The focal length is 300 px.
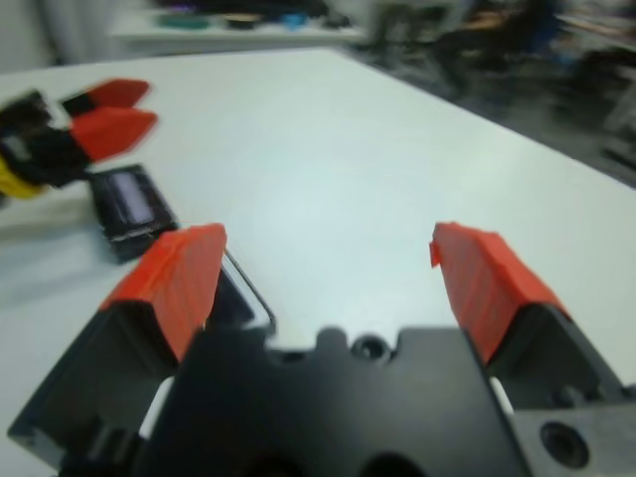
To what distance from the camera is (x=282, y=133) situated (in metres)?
0.43

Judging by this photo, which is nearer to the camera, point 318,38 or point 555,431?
point 555,431

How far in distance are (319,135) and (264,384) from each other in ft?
1.42

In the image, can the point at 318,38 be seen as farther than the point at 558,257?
Yes

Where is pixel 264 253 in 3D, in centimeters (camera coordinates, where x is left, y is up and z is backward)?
(5.5, 0.3, -25.9)

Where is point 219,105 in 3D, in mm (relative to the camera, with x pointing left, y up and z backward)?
(177, 246, -481)

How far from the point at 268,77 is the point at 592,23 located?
2.84m

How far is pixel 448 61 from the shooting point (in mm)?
2265

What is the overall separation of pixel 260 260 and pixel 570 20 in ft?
10.35

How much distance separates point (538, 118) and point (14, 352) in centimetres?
300.6

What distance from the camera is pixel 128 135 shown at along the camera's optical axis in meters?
0.22

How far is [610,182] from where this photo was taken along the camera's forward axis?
41.2 cm

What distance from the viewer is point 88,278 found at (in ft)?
0.73

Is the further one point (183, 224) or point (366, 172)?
point (366, 172)

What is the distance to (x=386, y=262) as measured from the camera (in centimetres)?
26.7

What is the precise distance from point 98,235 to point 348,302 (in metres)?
0.22

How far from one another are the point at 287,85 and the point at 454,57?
90.47 inches

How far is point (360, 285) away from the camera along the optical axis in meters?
0.24

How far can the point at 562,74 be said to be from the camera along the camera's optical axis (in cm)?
248.4

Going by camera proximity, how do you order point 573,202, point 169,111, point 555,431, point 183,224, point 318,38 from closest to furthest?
point 555,431
point 183,224
point 573,202
point 169,111
point 318,38

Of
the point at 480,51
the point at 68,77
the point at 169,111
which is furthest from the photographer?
the point at 480,51

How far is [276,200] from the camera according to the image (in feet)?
1.04

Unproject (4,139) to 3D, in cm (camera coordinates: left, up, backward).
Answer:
(22.7, 8.3, -19.9)
